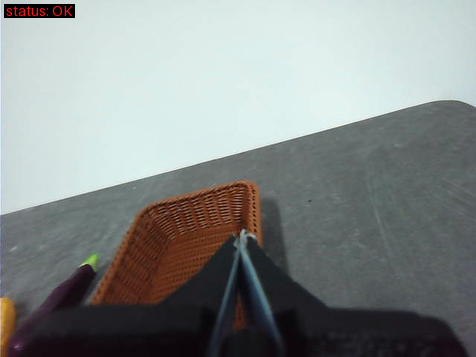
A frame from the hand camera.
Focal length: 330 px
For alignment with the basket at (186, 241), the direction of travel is left.
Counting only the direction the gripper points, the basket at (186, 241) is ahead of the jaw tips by 13 in.
